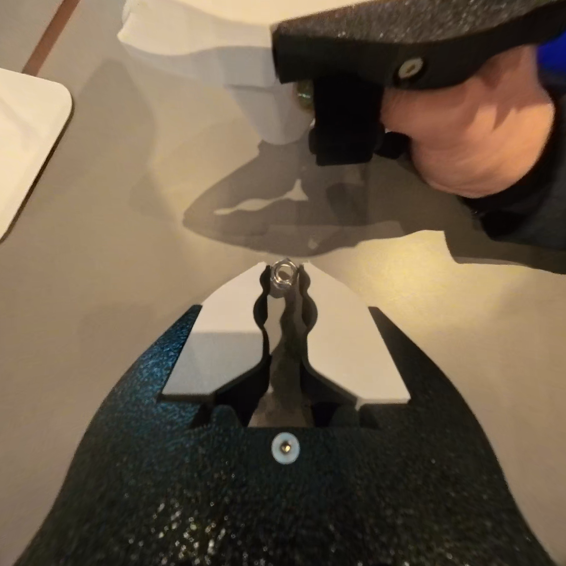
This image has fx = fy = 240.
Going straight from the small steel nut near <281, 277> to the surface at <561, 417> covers 6.9 inches.
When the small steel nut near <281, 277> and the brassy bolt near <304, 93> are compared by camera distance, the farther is the small steel nut.
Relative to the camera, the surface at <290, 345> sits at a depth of 6.2 inches.
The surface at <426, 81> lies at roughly 2.6 inches from the camera.
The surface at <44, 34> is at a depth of 9.4 inches.
